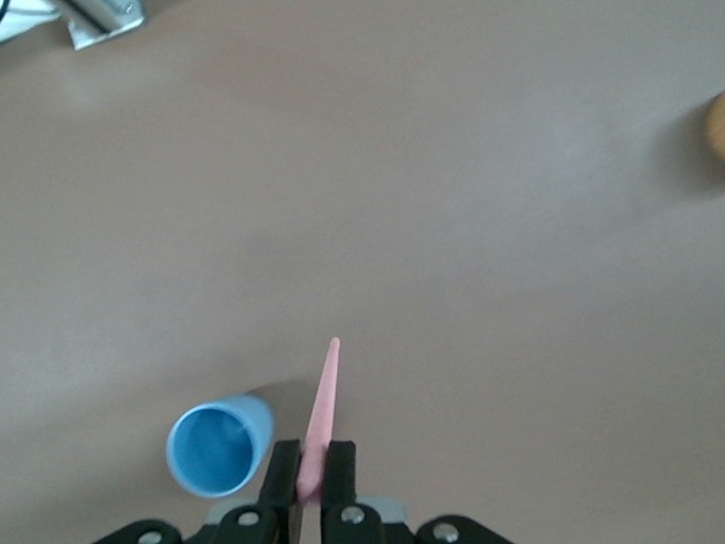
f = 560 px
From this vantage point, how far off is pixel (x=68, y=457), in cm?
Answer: Roughly 58.9 cm.
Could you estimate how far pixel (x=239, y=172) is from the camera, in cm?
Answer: Close to 58.3 cm.
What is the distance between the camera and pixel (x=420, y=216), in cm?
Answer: That's 56.8 cm.
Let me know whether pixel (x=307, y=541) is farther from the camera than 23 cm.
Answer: Yep.
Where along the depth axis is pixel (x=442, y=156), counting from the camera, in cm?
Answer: Approximately 56.8 cm.
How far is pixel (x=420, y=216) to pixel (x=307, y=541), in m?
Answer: Around 0.339 m, point to point.
